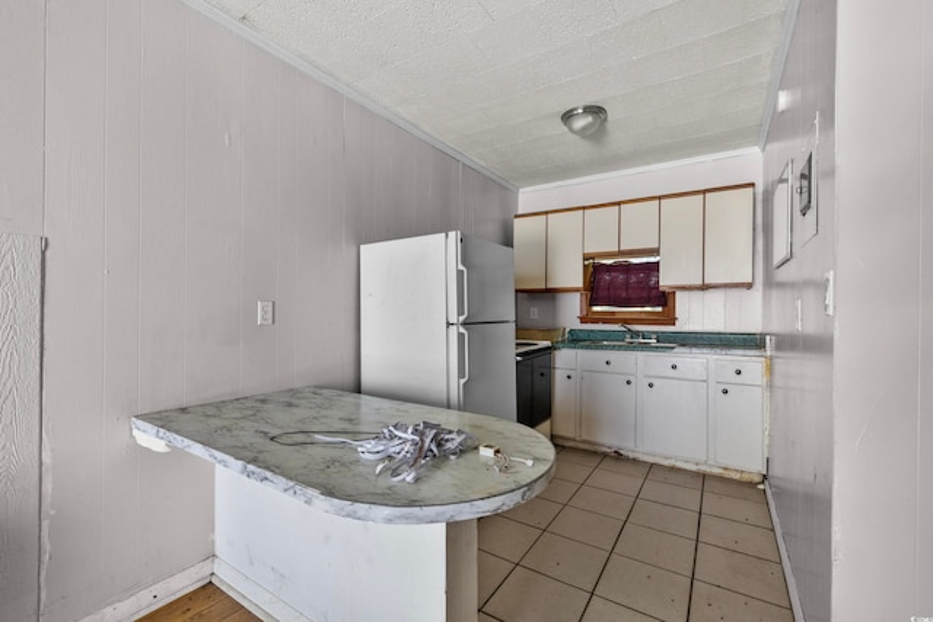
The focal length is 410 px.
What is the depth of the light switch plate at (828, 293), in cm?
114.7
